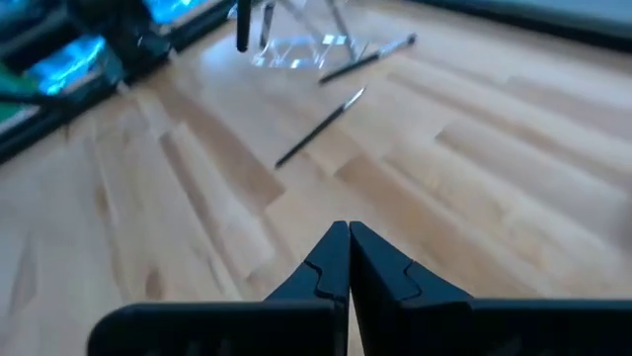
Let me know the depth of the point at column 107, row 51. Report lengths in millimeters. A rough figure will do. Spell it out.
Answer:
five hundred sixty-seven millimetres
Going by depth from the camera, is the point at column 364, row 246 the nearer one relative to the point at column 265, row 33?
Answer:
yes
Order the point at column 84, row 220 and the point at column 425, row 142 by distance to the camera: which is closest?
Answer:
the point at column 425, row 142
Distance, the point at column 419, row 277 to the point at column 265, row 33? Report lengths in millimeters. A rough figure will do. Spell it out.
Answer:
four hundred eighty-eight millimetres
